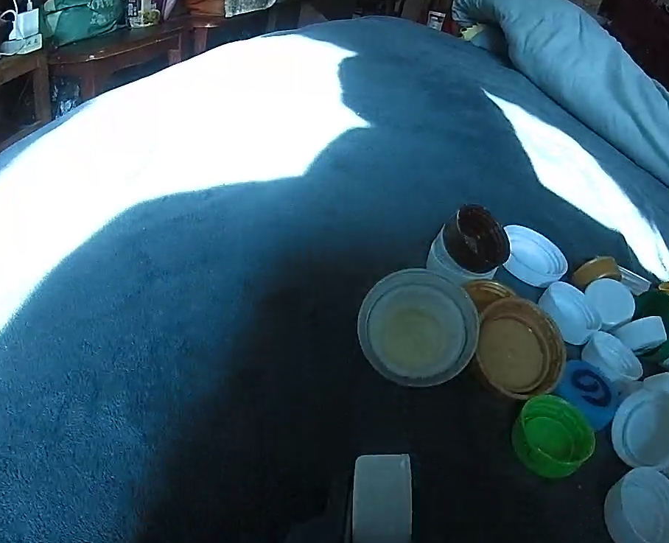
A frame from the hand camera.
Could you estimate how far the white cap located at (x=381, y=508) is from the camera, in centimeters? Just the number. 8.6
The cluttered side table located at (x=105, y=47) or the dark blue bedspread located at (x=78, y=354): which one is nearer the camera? dark blue bedspread
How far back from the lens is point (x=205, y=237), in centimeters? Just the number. 19.0
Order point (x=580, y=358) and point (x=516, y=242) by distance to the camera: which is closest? point (x=580, y=358)
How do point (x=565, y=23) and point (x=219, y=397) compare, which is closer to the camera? point (x=219, y=397)
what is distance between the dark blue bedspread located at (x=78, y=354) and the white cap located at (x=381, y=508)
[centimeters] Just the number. 10.7
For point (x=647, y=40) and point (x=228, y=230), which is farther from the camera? point (x=647, y=40)
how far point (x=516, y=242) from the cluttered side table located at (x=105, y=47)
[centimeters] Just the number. 104.6
